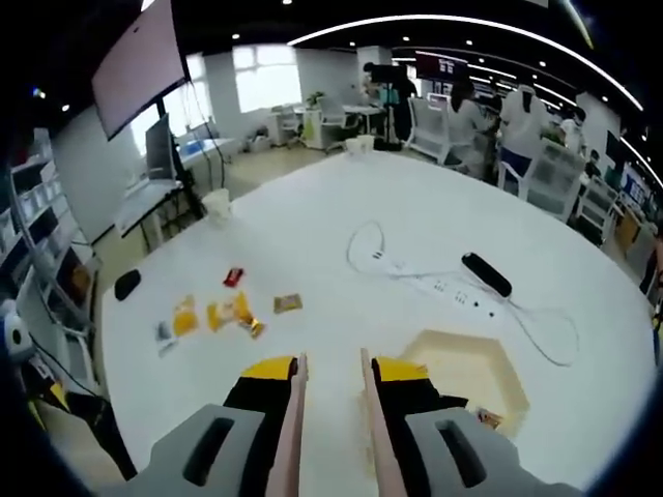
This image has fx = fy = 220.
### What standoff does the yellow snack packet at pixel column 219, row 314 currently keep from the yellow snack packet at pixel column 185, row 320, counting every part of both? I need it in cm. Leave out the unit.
1.8

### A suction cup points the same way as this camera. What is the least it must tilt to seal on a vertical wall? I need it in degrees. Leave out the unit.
41

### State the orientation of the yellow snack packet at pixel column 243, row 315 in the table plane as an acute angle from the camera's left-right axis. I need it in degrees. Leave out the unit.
52

